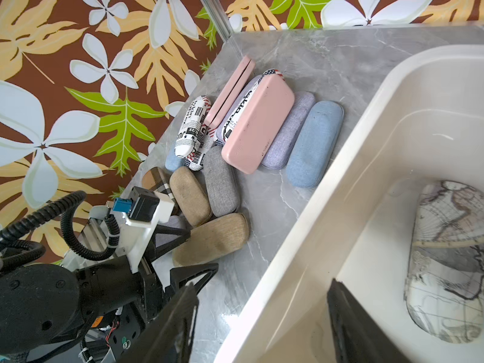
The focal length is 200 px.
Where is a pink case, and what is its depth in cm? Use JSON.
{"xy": [255, 130], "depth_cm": 35.4}
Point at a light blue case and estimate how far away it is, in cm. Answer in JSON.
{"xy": [308, 161], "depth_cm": 34.2}
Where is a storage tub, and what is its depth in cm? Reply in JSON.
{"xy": [453, 121], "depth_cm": 19.3}
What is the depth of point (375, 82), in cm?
38.1
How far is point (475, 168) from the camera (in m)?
0.217
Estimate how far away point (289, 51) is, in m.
0.524
